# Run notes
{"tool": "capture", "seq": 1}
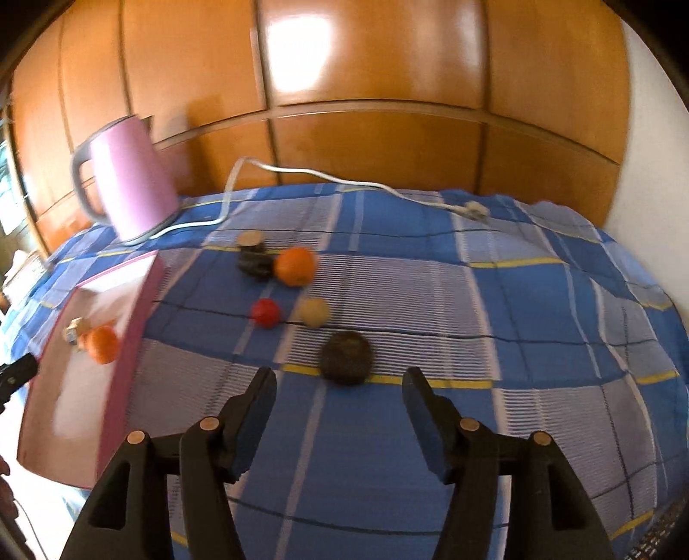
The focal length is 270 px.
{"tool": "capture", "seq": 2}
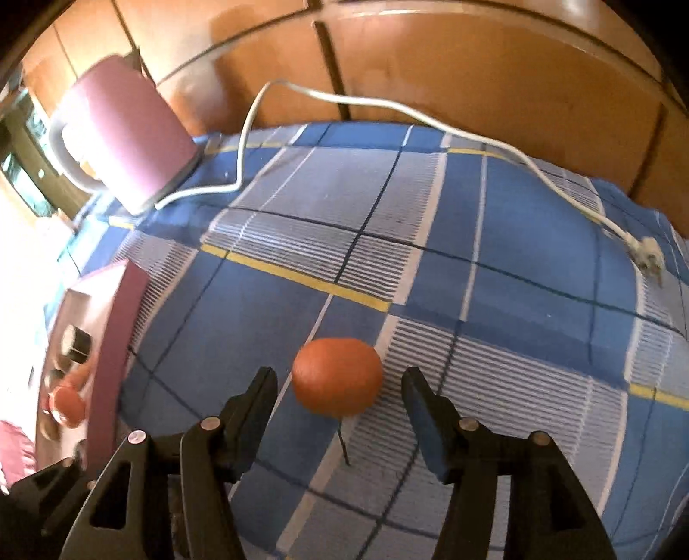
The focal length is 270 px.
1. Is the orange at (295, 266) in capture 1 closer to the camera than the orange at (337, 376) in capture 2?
No.
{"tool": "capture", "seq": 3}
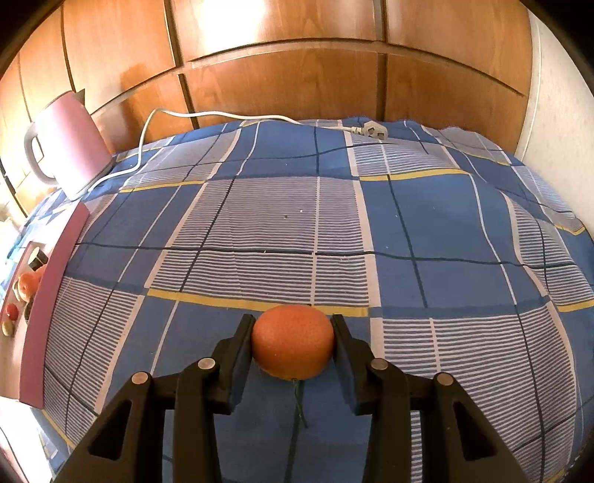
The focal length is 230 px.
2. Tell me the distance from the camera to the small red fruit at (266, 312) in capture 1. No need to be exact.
~9 inches.
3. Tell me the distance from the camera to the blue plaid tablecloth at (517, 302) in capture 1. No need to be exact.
~9 inches.
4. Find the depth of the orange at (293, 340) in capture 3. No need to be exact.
~4 inches.
